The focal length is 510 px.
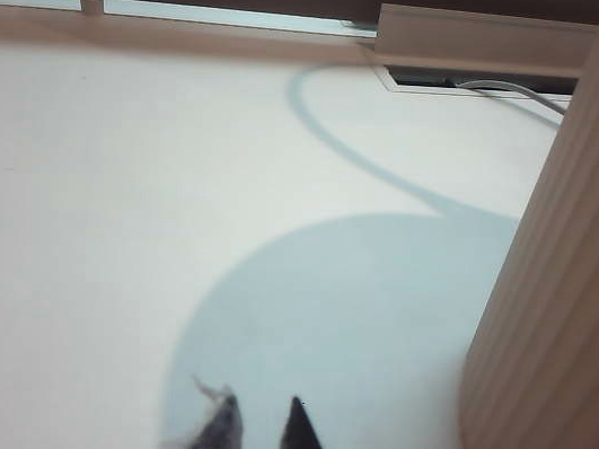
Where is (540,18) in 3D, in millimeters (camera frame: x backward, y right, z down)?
(-609, 292, -249)

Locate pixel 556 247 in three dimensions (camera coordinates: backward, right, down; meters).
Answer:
(-0.154, 0.078, 0.007)

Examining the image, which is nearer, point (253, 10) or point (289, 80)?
point (289, 80)

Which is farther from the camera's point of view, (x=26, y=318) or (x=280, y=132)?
(x=280, y=132)

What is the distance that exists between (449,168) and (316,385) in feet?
0.775

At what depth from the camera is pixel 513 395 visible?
7.06 inches

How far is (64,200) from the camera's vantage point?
1.041 feet

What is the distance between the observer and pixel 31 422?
0.210 meters

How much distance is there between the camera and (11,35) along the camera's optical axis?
49.5 cm

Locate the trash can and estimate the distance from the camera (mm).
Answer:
(573, 279), 146 mm

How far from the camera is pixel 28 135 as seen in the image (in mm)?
365

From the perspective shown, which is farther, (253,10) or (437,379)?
(253,10)

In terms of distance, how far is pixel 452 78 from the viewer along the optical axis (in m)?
0.568

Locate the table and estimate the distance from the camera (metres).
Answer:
(89, 222), 0.305 metres

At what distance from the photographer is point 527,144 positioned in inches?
18.05

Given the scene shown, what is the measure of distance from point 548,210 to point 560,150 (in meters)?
0.019

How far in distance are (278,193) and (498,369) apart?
19.9 centimetres

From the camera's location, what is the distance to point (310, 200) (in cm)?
35.2

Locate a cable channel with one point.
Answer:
(483, 46)

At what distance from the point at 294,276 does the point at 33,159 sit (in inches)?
7.71
